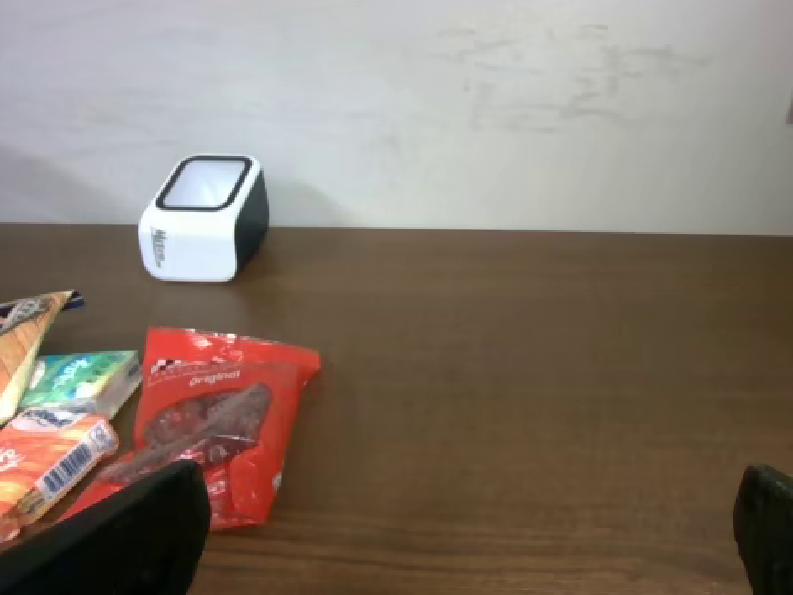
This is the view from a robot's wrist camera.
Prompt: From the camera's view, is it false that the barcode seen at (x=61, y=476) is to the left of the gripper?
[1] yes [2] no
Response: 2

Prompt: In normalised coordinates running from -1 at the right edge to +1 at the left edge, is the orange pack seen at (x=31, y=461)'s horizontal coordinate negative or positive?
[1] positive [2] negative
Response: 1

